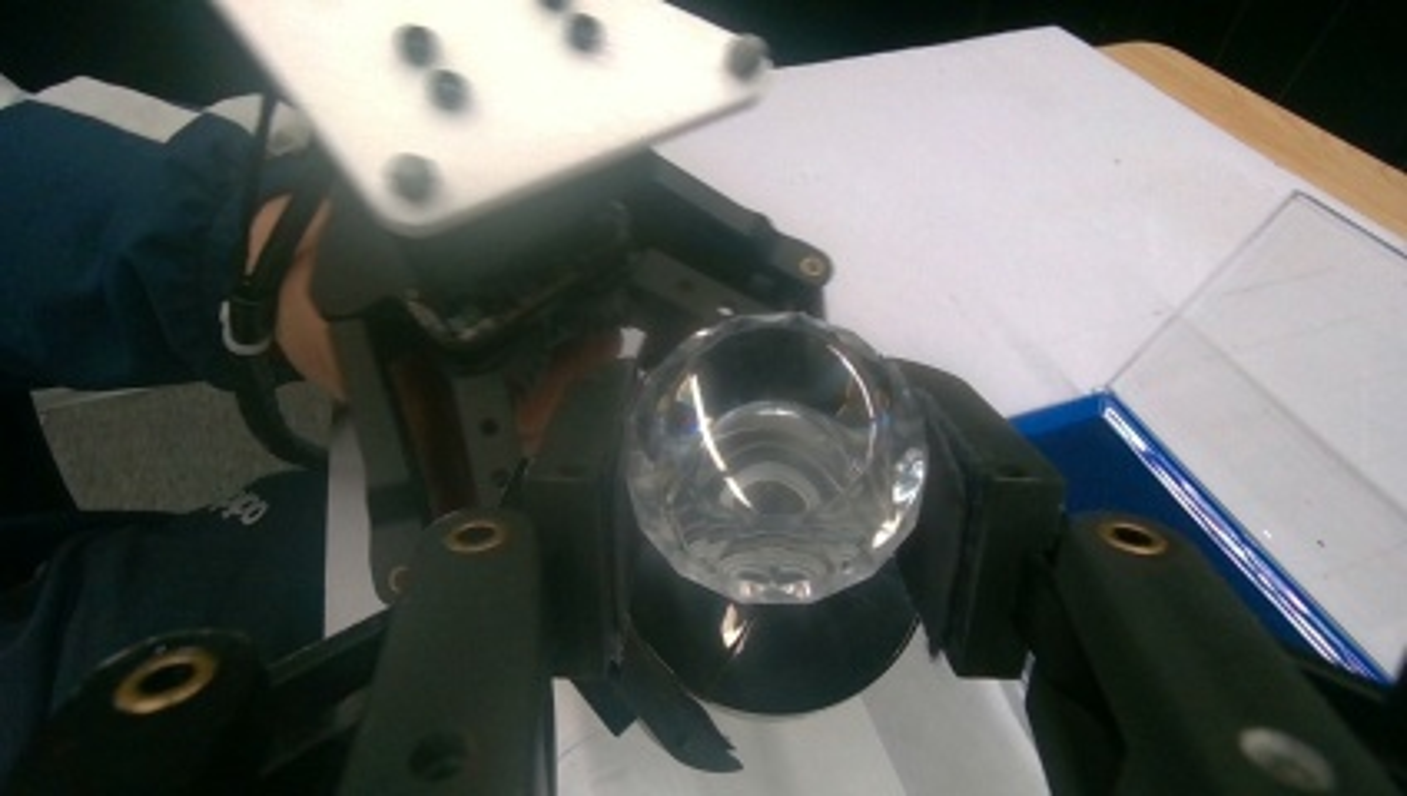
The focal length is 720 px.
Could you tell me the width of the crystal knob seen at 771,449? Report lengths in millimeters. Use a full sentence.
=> Side to side, the width of the crystal knob seen at 771,449 is about 35 millimeters.
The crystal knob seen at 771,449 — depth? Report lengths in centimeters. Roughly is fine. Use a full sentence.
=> The crystal knob seen at 771,449 has a depth from the camera of 9 centimeters.
